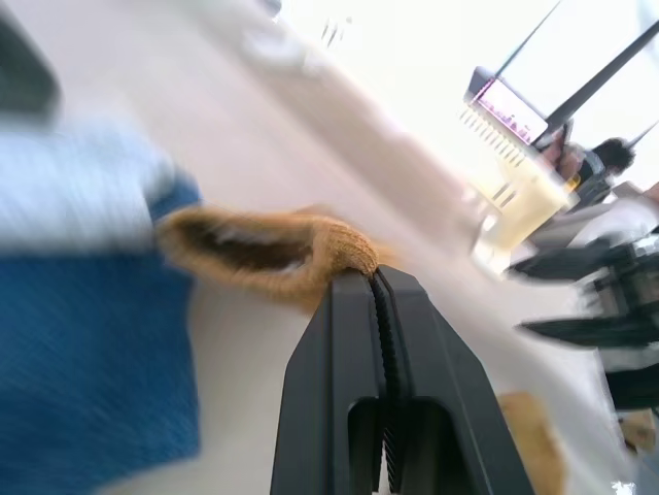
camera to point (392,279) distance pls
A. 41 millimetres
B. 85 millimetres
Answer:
B. 85 millimetres
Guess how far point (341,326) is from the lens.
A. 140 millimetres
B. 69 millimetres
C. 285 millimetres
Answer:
B. 69 millimetres
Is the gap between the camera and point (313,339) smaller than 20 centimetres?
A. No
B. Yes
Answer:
B. Yes
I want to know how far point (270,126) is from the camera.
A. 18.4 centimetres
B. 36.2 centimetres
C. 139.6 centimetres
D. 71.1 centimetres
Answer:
B. 36.2 centimetres
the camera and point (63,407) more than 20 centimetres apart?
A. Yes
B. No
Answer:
B. No
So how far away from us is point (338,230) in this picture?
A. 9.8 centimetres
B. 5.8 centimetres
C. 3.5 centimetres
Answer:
A. 9.8 centimetres
